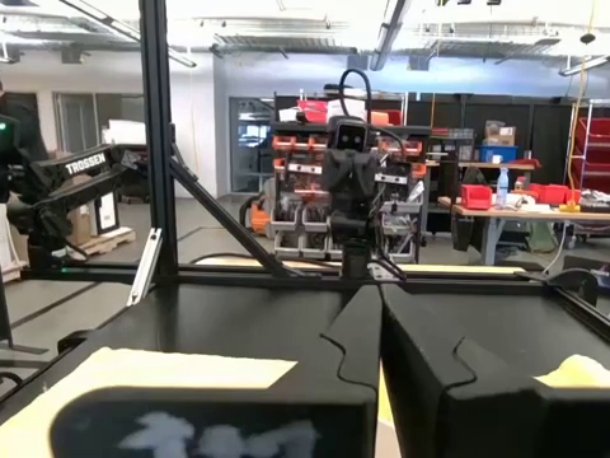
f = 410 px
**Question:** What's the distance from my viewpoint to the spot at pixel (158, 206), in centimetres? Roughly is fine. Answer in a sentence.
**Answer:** Seen from the camera, the spot at pixel (158, 206) lies at a depth of 72 centimetres.

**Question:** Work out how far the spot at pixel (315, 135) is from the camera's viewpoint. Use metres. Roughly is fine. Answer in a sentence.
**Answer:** The distance from the camera to the spot at pixel (315, 135) is 2.36 metres.

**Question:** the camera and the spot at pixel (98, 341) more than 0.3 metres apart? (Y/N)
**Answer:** Y.

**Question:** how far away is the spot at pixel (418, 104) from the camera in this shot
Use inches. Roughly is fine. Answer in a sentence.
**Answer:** The range from the camera to the spot at pixel (418, 104) is 150 inches.

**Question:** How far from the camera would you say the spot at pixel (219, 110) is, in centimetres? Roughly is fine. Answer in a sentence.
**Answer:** From the lens, the spot at pixel (219, 110) is about 518 centimetres away.

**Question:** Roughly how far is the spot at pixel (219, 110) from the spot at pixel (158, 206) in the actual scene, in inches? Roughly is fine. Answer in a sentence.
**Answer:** The distance from the spot at pixel (219, 110) to the spot at pixel (158, 206) is 187 inches.

